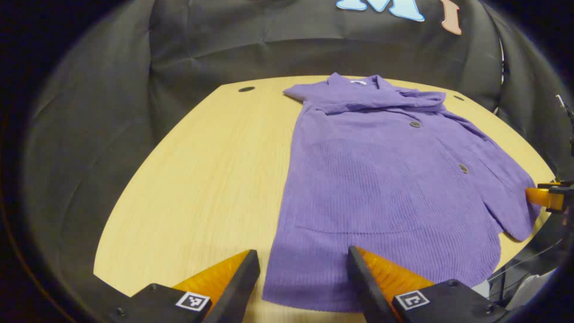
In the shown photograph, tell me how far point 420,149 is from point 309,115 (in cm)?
21.8

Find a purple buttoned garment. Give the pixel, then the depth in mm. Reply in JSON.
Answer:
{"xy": [387, 182], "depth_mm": 207}

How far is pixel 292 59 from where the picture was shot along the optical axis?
0.701 meters

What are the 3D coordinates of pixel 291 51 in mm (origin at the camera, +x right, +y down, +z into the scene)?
(4, -533, 676)

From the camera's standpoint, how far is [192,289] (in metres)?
0.076

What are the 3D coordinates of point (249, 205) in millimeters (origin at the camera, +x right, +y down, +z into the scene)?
(-45, 58, 214)

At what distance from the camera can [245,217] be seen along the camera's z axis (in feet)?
0.658

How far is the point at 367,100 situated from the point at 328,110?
10.4 centimetres

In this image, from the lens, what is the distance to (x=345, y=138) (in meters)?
0.291

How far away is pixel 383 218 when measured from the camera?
0.168 metres

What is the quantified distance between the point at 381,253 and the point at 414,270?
0.039 meters

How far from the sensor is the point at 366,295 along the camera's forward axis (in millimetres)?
79

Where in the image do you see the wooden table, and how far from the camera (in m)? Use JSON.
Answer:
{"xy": [193, 182], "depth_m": 0.258}

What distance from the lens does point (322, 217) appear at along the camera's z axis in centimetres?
18.3

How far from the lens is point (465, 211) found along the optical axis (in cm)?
14.6

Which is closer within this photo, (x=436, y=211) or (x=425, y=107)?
(x=436, y=211)

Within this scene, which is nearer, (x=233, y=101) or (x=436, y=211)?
(x=436, y=211)

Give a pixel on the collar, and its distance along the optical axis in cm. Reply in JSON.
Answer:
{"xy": [373, 83], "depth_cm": 55.5}

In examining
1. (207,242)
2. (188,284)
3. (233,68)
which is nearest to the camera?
(188,284)

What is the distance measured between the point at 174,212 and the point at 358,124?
0.339m
